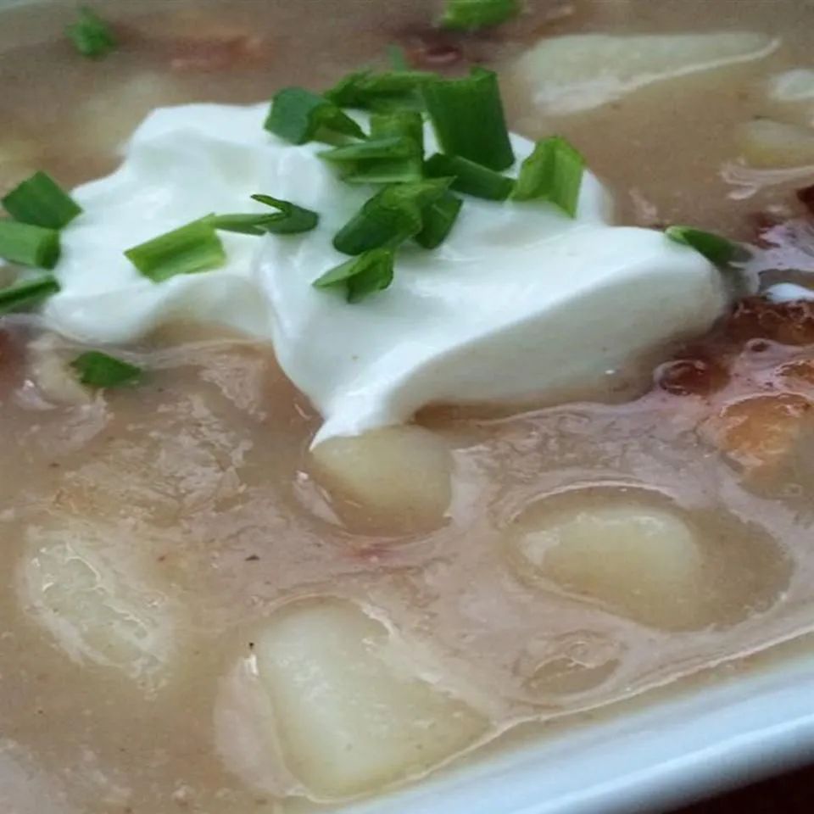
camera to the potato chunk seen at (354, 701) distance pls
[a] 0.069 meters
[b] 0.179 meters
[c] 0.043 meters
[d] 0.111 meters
b
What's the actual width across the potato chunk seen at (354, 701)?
0.017 meters
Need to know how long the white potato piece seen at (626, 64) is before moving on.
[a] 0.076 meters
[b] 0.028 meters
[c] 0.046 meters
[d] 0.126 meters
b
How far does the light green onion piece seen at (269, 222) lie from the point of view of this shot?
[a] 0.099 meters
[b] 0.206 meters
b
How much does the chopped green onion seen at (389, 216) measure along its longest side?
0.012 meters
